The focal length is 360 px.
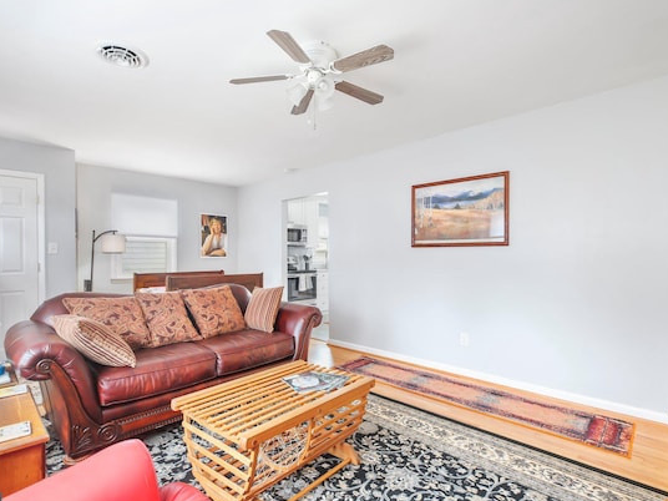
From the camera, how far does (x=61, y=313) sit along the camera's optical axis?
90.0 inches

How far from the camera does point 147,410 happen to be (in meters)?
2.04

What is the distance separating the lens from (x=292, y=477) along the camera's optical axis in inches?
70.2

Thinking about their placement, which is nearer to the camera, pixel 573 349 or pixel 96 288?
pixel 573 349

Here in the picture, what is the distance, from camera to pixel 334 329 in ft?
15.2

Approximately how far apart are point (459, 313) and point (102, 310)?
9.99 ft

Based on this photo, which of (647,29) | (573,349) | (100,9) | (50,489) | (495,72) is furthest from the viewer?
(573,349)

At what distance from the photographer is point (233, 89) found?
2.60 metres

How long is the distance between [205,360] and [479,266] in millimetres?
2542

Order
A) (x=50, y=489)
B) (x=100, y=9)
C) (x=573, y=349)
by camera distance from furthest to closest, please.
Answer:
(x=573, y=349), (x=100, y=9), (x=50, y=489)

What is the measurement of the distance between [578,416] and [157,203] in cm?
545

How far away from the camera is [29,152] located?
371 centimetres

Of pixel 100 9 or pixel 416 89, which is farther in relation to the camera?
pixel 416 89

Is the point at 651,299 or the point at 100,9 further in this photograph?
the point at 651,299

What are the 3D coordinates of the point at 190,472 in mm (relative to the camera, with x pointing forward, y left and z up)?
(1791, 744, -1147)

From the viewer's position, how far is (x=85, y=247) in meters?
4.59

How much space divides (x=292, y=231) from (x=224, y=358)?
4.29 m

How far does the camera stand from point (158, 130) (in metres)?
3.38

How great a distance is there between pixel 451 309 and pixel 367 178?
1.78 metres

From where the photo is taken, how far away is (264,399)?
178cm

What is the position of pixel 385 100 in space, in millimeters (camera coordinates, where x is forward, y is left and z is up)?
(2858, -398, 1178)

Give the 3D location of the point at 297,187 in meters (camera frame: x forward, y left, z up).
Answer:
(5.17, 0.54, 0.91)

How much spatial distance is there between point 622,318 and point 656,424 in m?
0.72
